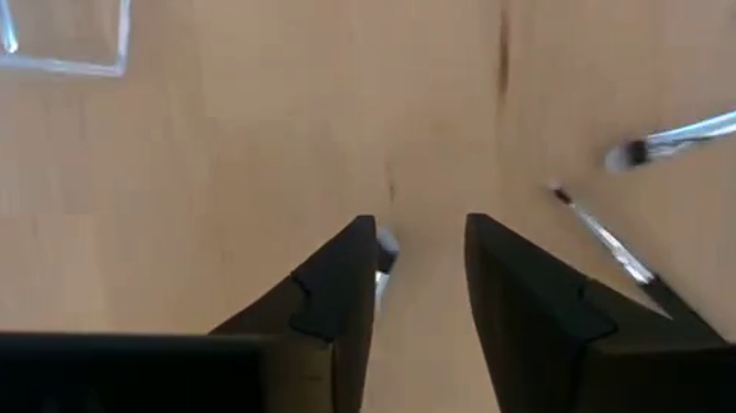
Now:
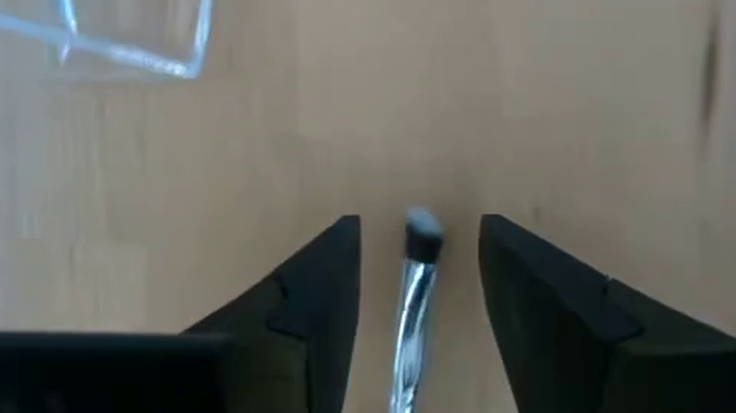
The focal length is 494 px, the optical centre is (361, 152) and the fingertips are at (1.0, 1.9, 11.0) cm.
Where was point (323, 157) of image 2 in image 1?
[228, 135]
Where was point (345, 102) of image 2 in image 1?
[242, 90]
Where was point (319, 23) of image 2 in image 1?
[219, 27]
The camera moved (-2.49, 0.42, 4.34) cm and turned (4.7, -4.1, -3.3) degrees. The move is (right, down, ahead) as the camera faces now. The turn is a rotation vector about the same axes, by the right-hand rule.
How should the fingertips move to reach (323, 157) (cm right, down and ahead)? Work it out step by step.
Match in image 1: (228, 135)
Lens distortion: small
Without the rotation = (228, 135) rotated by (-4.7, 4.1, 3.3) degrees = (265, 169)
Shift in x = 265 - 323 = -58 px
Pixels from centre = 265 - 361 = -96 px
Depth = (focal length × move right - pixels from centre × move ahead) / shift = (494 × (-2.49) - (-96) × 4.34) / (-58) = (-1230.06 - (-416.64)) / (-58) = -813.42 / (-58) = 14.0 cm
Right of the camera = (x - centre x) × depth / focal length = (323 - 361) × 14.0 / 494 = -1.1 cm
Down from the camera = (y - centre y) × depth / focal length = (157 - 152) × 14.0 / 494 = 0.1 cm
From the fingertips = (right, down, depth) - fingertips = (-1.1, 0.1, 14.0) - (1.0, 1.9, 11.0) = (-2.1, -1.8, 3.0) cm
Is that point where the fingertips would close? no
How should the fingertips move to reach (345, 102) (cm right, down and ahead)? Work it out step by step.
Match in image 1: (242, 90)
Lens distortion: small
Without the rotation = (242, 90) rotated by (-4.7, 4.1, 3.3) degrees = (282, 126)
Shift in x = 282 - 345 = -63 px
Pixels from centre = 282 - 361 = -79 px
Depth = (focal length × move right - pixels from centre × move ahead) / shift = (494 × (-2.49) - (-79) × 4.34) / (-63) = (-1230.06 - (-342.86)) / (-63) = -887.2 / (-63) = 14.1 cm
Right of the camera = (x - centre x) × depth / focal length = (345 - 361) × 14.1 / 494 = -0.5 cm
Down from the camera = (y - centre y) × depth / focal length = (102 - 152) × 14.1 / 494 = -1.4 cm
From the fingertips = (right, down, depth) - fingertips = (-0.5, -1.4, 14.1) - (1.0, 1.9, 11.0) = (-1.5, -3.3, 3.1) cm
Is that point where the fingertips would close? no
